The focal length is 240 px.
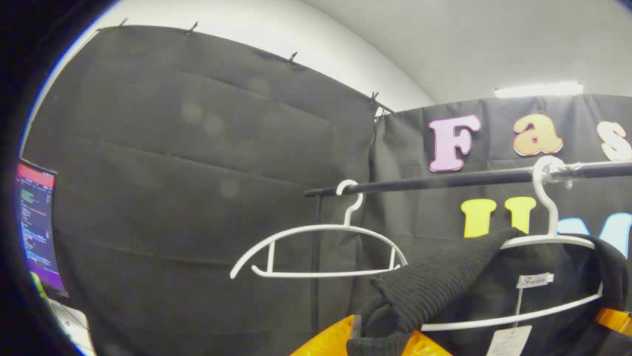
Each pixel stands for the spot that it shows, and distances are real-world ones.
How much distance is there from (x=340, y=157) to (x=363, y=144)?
219 millimetres

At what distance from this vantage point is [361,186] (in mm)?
403

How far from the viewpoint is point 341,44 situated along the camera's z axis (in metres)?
1.856

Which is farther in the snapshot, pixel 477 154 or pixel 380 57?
pixel 380 57

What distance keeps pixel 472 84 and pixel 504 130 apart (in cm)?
215.5

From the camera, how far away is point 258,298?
2.644 ft

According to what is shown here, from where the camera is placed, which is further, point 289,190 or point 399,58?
point 399,58

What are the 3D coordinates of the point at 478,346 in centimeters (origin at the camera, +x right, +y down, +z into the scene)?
(14.9, 18.8, 13.0)

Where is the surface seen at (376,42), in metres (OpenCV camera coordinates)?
(0.575, -1.758, 2.189)

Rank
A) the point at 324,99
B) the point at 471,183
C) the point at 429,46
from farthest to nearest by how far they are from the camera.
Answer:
the point at 429,46 > the point at 324,99 > the point at 471,183

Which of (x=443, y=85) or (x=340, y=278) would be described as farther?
(x=443, y=85)

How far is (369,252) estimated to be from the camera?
103.8 cm

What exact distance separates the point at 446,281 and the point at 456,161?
1.063 m

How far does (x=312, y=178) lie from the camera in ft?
3.523

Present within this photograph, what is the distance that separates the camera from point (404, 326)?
0.300 ft

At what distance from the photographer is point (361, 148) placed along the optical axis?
1.309 meters

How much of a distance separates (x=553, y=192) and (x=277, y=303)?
1253 millimetres

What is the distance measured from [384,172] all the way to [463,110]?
0.598 metres

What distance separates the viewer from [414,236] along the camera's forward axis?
954mm

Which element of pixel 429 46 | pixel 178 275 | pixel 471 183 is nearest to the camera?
pixel 471 183

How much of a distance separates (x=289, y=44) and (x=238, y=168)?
124.1cm

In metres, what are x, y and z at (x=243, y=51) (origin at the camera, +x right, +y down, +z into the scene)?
(-0.403, -0.728, 1.003)

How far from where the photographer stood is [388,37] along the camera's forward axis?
81.74 inches
